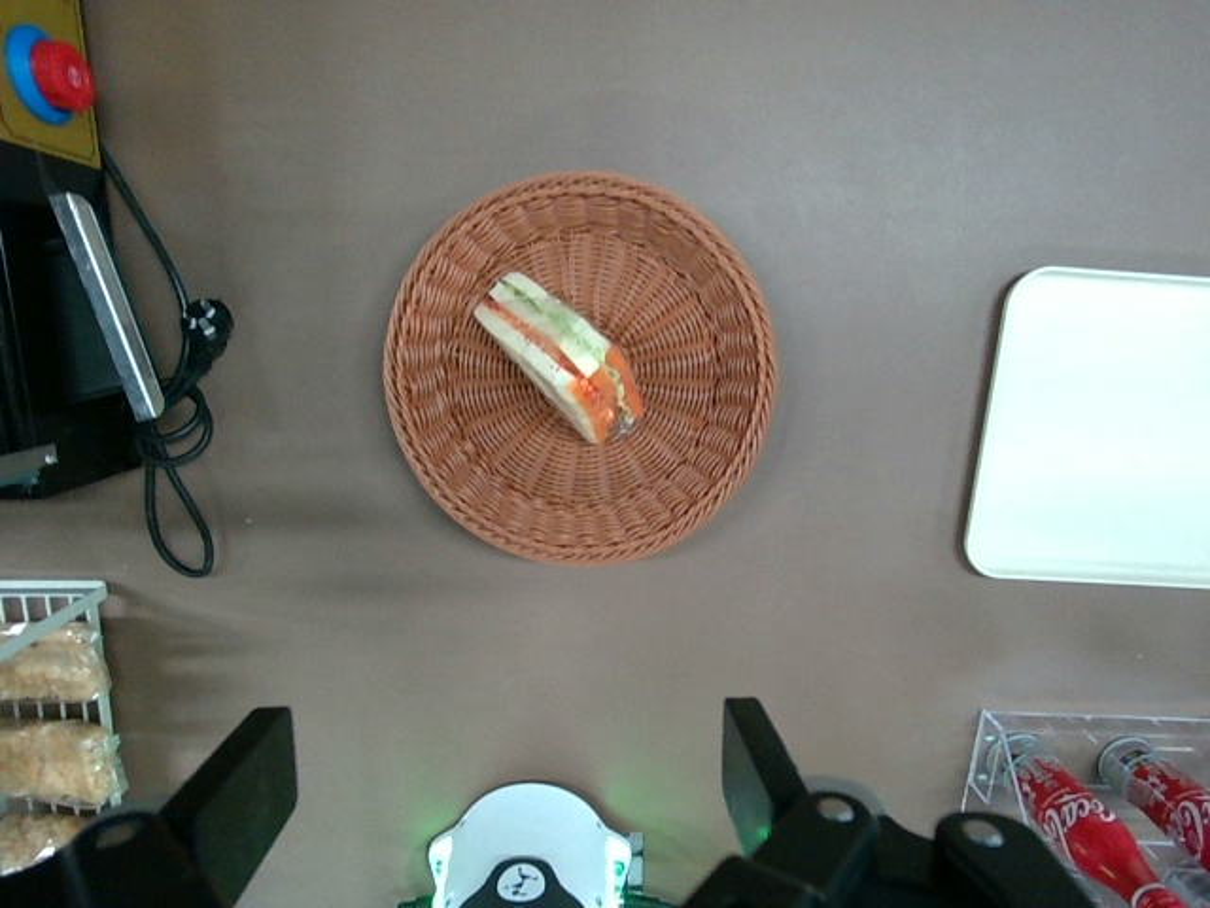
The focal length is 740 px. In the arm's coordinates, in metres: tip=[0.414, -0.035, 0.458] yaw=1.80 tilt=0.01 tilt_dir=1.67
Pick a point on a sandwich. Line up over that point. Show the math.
Sandwich: pixel (560, 358)
Spot straight below the gripper: (584, 439)
Gap right in the image ≈ -0.013 m
Gap up in the image ≈ 0.067 m
Image right, in the arm's axes = (cos(yaw), sin(yaw)) = (cos(1.80), sin(1.80)) = (-0.227, 0.974)
Image up, in the arm's axes = (-sin(yaw), cos(yaw)) = (-0.974, -0.227)
Move = gap right · image right + gap up · image up = -0.013 · (-0.227, 0.974) + 0.067 · (-0.974, -0.227) = (-0.062, -0.028) m
New position = tip + move = (0.414, -0.035) + (-0.062, -0.028) = (0.352, -0.063) m
Length of the move = √((-0.062)² + (-0.028)²) = 0.068 m
Lined up already (within 0.02 m)? 0.068 ≥ 0.02, so no
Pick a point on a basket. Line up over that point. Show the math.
Basket: pixel (704, 454)
Spot straight below the gripper: (584, 439)
Gap right in the image ≈ 0.095 m
Gap up in the image ≈ -0.014 m
Image right, in the arm's axes = (cos(yaw), sin(yaw)) = (cos(1.80), sin(1.80)) = (-0.227, 0.974)
Image up, in the arm's axes = (-sin(yaw), cos(yaw)) = (-0.974, -0.227)
Move = gap right · image right + gap up · image up = 0.095 · (-0.227, 0.974) + (-0.014) · (-0.974, -0.227) = (-0.008, 0.096) m
New position = tip + move = (0.414, -0.035) + (-0.008, 0.096) = (0.406, 0.061) m
Length of the move = √((-0.008)² + 0.096²) = 0.096 m
Lined up already (within 0.02 m)? 0.096 ≥ 0.02, so no
